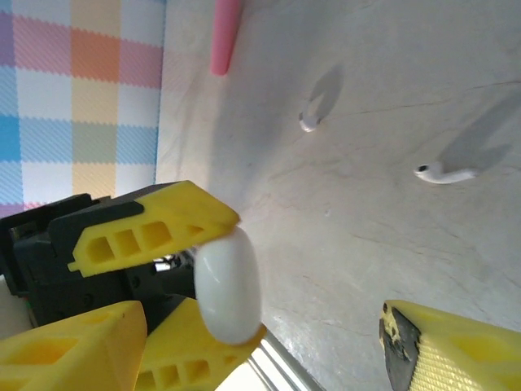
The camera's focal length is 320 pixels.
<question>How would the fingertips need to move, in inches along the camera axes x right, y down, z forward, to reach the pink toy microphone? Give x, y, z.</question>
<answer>-1.5, -10.0, 11.6</answer>
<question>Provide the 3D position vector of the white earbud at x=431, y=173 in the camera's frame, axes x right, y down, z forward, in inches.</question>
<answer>4.3, -0.6, 7.9</answer>
